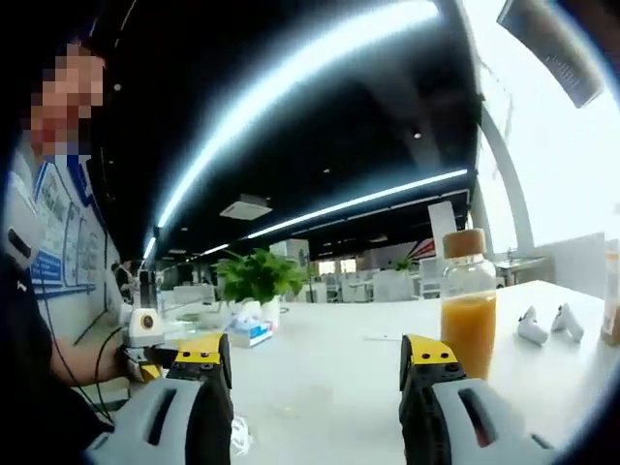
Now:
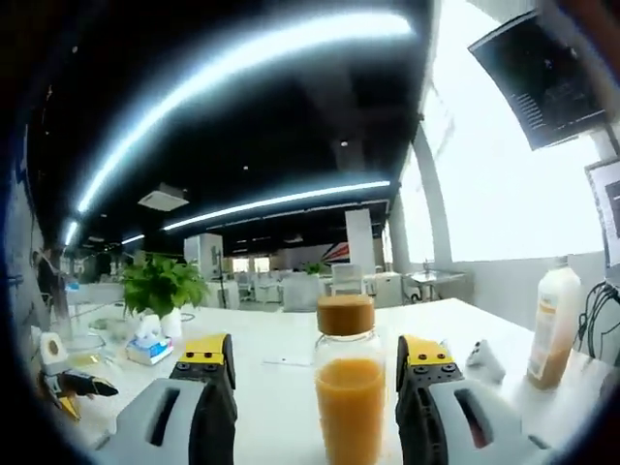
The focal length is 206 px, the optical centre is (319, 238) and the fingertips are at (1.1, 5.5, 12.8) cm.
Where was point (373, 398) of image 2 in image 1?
[486, 319]
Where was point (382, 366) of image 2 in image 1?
[492, 289]
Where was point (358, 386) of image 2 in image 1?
[473, 304]
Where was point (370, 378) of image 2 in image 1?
[483, 298]
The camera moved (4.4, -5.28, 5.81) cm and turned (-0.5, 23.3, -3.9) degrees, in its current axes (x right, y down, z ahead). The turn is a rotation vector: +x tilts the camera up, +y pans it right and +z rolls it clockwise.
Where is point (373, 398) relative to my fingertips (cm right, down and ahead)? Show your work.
In image 1: (486, 319)
Lens distortion: too large to triangulate
Estimated depth ≈ 13.3 cm
Right of the camera ≈ 4.6 cm
Down from the camera ≈ 13.9 cm
Offset = (right, down, depth) − fingertips = (4.6, 13.9, 13.3) − (1.1, 5.5, 12.8) = (3.5, 8.4, 0.5) cm
Between the fingers? no
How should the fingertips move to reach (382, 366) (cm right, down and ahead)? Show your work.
In image 1: (492, 289)
Lens distortion: too large to triangulate
Estimated depth ≈ 14.6 cm
Right of the camera ≈ 5.4 cm
Down from the camera ≈ 11.1 cm
Offset = (right, down, depth) − fingertips = (5.4, 11.1, 14.6) − (1.1, 5.5, 12.8) = (4.3, 5.6, 1.8) cm
Between the fingers? no
